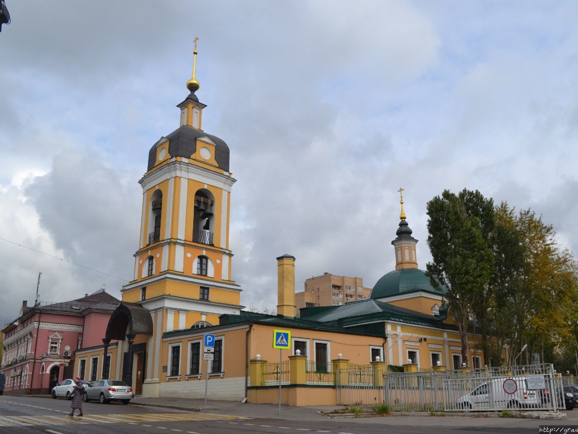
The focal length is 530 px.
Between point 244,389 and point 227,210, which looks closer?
point 244,389

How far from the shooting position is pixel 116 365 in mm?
35310

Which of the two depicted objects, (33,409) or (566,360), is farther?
(566,360)

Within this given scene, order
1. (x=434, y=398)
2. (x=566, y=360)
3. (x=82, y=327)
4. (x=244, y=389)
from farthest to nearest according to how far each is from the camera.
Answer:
1. (x=566, y=360)
2. (x=82, y=327)
3. (x=244, y=389)
4. (x=434, y=398)

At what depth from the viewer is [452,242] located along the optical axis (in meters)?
34.7

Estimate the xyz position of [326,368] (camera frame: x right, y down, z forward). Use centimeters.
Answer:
(191, 771, 2696)

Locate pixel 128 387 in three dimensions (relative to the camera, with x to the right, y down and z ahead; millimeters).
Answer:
(-7773, 8292, 25956)

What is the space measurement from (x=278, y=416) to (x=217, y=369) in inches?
373

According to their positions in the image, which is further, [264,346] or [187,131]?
[187,131]

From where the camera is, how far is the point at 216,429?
13704 millimetres

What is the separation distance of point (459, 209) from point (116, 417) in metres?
26.0

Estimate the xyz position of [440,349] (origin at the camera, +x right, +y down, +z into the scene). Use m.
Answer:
(10.77, 9.40, 37.35)

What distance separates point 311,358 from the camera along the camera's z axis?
2803 cm

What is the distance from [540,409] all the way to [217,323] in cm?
2287

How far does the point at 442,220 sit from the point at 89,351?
2660 centimetres

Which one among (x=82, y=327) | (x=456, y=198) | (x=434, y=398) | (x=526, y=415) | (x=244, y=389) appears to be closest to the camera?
(x=526, y=415)

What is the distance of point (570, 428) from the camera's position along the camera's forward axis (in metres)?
12.8

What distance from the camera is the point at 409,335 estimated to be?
34855 millimetres

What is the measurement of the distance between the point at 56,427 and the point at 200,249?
23.4 meters

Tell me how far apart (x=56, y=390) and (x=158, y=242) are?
1089 centimetres

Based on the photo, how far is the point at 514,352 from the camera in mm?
36982

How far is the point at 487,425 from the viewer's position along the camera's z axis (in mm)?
14726

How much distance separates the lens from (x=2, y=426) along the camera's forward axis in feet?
42.7
